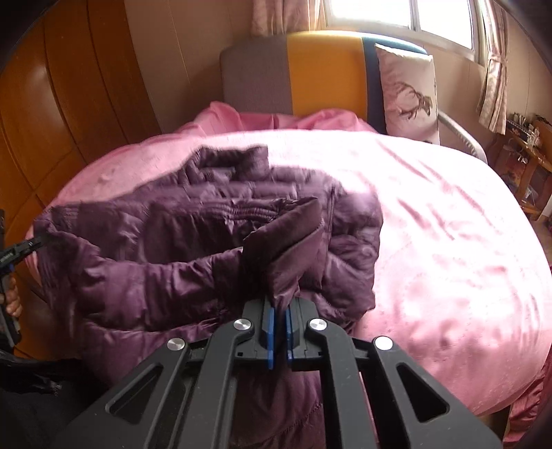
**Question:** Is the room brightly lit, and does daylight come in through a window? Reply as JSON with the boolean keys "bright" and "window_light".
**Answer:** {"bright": true, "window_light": true}

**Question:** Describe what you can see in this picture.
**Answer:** A dark gripper is at a crumpled purple cover lying on a bed with pink bedding, with a multicoloured headboard, a pillow and a window behind it.

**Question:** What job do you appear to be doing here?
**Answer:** I appear to be handling a purple cover on a bed, perhaps to spread or fold it.

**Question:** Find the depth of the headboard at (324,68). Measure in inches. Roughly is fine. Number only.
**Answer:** 32

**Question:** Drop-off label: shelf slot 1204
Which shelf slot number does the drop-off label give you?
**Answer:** The label gives shelf slot 1204.

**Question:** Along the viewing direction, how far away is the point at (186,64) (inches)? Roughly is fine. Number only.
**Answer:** 40

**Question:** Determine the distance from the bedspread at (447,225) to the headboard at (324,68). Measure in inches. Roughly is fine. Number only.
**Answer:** 38

